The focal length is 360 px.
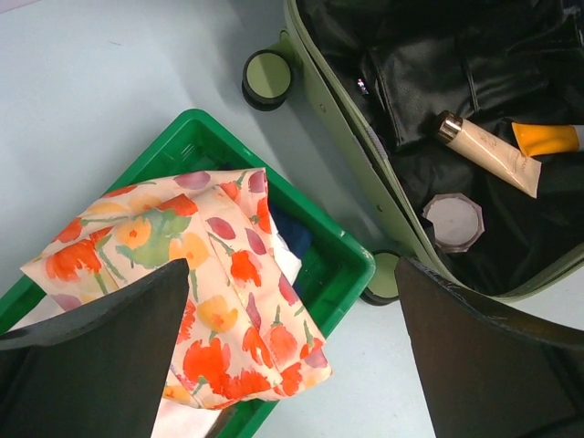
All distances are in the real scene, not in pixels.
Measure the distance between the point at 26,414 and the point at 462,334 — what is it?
0.313 ft

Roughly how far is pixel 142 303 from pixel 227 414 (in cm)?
28.6

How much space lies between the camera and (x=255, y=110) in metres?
0.42

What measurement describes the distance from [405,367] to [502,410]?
0.37 meters

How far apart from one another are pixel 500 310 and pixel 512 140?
421mm

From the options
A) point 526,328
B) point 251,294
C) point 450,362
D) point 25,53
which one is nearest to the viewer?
point 526,328

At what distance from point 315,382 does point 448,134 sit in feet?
0.98

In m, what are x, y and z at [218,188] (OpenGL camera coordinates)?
(-0.067, 0.029, -0.311)

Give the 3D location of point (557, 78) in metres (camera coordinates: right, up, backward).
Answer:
(0.339, 0.184, -0.455)

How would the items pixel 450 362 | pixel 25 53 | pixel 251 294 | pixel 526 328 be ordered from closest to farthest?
pixel 526 328 → pixel 450 362 → pixel 251 294 → pixel 25 53

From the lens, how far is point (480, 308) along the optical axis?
0.09m

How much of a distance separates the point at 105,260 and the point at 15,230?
7.51 inches

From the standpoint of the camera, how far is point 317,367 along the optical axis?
29.7 cm

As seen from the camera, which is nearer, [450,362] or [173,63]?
[450,362]

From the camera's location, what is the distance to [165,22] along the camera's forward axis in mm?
417

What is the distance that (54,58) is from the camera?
0.39 metres

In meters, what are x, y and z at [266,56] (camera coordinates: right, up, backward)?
(-0.030, 0.175, -0.374)

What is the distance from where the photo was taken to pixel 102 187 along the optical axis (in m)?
0.38

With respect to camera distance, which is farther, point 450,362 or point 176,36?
point 176,36

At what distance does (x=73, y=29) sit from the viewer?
0.40 metres

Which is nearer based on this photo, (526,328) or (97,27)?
(526,328)

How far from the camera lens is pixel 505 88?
0.46 m

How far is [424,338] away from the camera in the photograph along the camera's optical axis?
118 mm
